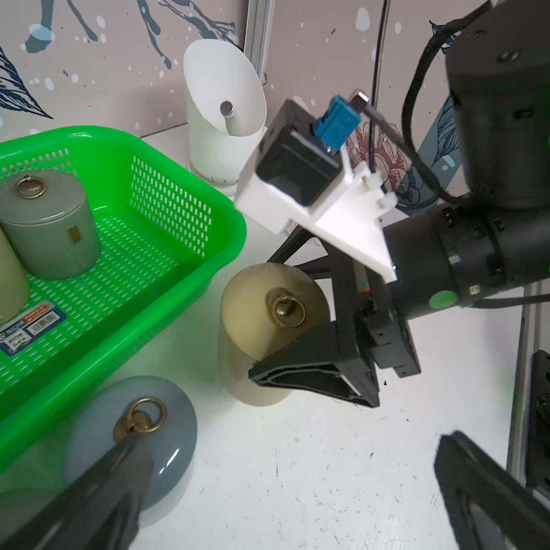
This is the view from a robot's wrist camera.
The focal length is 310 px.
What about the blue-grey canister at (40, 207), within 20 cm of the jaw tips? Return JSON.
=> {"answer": false}
